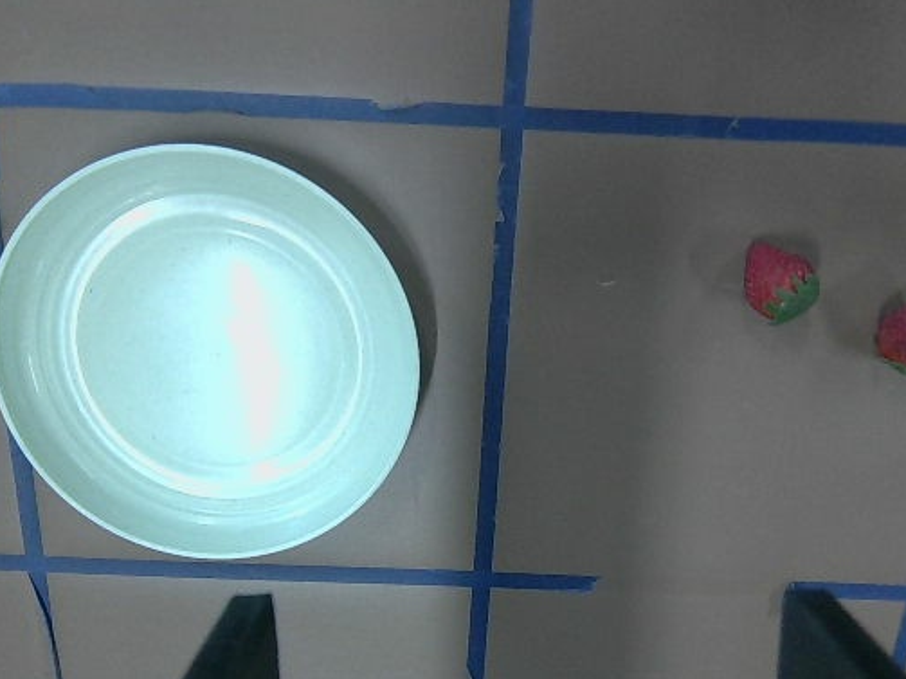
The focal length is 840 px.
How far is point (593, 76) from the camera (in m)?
0.373
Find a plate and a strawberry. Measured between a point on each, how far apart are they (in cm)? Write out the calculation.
Plate: pixel (206, 357), depth ≈ 40.8 cm
Strawberry: pixel (782, 285), depth ≈ 37.5 cm
Gap in the image plane ≈ 26.8 cm
Depth gap = 40.8 − 37.5 = 3.3 cm
Total distance = √(gap in the image plane² + depth gap²) = √(26.8² + 3.3²) = 27.0 cm
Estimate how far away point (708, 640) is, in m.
0.470
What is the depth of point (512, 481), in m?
0.437
